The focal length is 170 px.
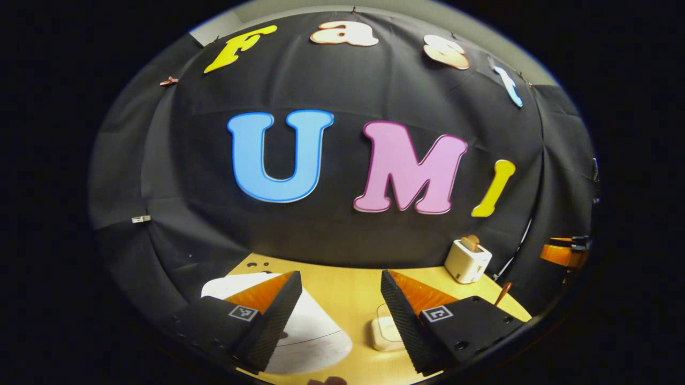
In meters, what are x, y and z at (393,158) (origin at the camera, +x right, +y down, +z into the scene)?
(0.145, -0.120, 0.460)

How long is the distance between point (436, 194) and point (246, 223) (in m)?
0.687

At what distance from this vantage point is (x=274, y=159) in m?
0.473

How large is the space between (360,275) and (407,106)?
2.433 ft

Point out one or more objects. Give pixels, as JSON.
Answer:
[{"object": "white rice cooker", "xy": [312, 334]}]

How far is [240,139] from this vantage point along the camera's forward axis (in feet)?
1.446

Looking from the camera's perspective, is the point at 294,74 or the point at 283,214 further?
the point at 283,214

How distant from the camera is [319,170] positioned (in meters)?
0.485

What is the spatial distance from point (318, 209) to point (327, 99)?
384 millimetres

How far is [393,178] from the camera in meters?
0.486

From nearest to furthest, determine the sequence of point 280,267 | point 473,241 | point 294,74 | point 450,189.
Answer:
point 294,74 < point 450,189 < point 473,241 < point 280,267

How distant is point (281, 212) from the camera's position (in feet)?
1.785

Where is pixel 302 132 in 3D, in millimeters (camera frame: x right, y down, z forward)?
(-112, -201, 442)

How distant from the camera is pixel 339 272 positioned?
2.235ft

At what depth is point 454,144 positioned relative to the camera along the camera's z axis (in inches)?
16.83

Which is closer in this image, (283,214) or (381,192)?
(381,192)

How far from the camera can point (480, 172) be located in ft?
1.498

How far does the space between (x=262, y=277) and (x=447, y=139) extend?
67.5 centimetres
